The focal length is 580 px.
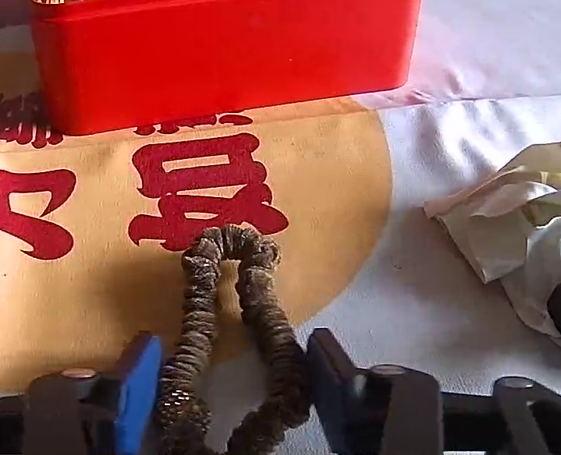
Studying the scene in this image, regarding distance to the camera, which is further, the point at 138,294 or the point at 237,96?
the point at 237,96

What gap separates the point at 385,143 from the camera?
23.9 centimetres

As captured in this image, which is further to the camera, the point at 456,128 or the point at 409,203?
the point at 456,128

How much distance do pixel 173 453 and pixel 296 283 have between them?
7.2cm

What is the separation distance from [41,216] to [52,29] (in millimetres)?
73

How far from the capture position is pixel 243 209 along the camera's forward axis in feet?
0.691

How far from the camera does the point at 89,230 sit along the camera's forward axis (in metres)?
0.200

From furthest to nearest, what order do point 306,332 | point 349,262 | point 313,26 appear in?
point 313,26 → point 349,262 → point 306,332

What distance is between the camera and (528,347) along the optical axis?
0.562 feet

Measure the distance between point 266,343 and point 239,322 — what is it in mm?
22

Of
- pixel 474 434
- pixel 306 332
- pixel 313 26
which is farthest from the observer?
pixel 313 26

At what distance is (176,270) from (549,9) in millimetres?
348

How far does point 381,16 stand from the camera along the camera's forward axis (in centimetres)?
24.6

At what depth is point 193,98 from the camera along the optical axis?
24.4cm

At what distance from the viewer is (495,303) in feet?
0.604

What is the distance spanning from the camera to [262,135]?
0.236m

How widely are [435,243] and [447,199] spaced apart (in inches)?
0.74

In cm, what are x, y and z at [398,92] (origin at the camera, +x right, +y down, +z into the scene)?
(5.8, -6.5, 27.6)

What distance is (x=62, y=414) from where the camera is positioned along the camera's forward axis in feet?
0.267

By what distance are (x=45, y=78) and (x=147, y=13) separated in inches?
2.05

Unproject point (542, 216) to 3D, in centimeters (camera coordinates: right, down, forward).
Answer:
(8.5, -0.3, 17.5)

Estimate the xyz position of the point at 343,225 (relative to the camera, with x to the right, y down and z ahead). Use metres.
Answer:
(0.023, -0.001, 0.208)

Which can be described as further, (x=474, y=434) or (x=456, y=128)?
(x=456, y=128)
